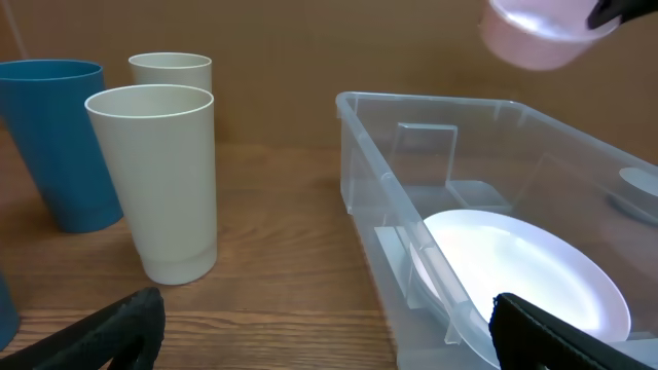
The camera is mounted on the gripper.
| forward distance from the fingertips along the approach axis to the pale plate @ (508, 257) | 21 cm. |
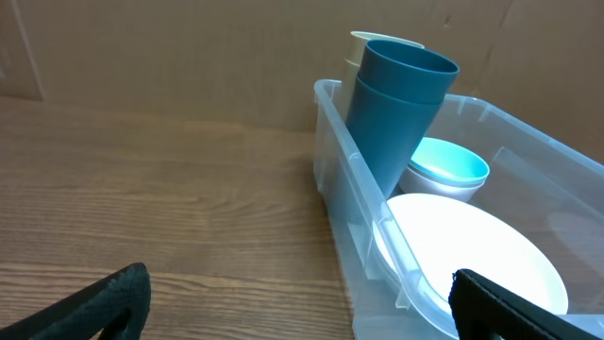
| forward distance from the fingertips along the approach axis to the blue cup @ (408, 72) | 19 cm. |
